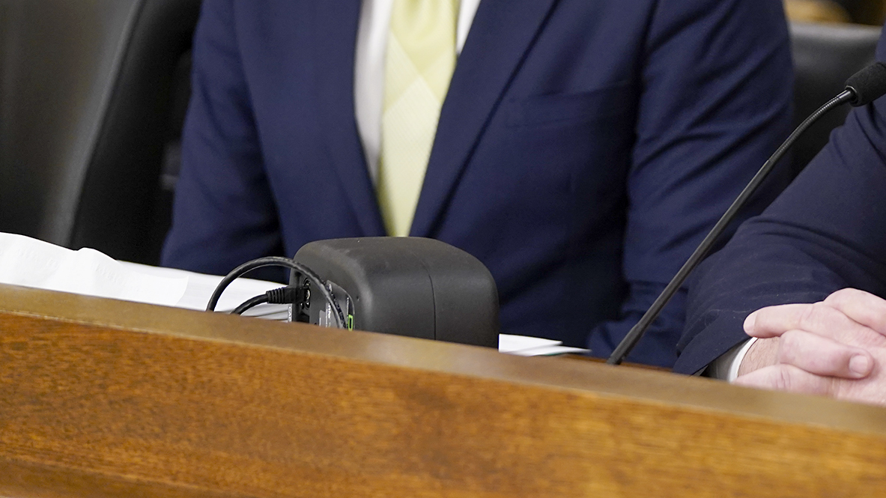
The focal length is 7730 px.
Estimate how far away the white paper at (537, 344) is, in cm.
466.9
